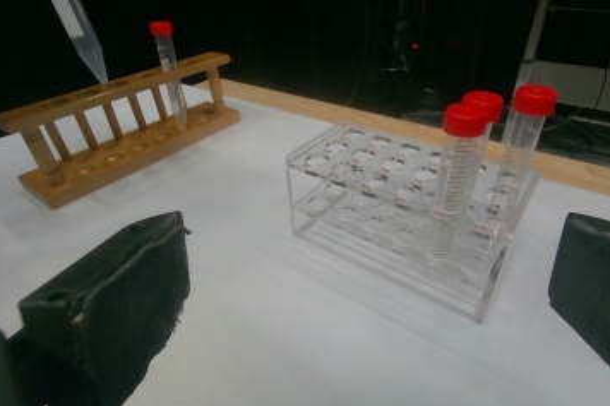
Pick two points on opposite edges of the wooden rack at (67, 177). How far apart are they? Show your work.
Actual size ~ 21.5 cm
Edges: (34, 158), (223, 103)
Apparent size = sqrt((223 - 34)**2 + (158 - 103)**2) = 197 px
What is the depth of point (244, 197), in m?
0.353
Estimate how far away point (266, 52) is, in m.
1.569
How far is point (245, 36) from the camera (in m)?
1.532
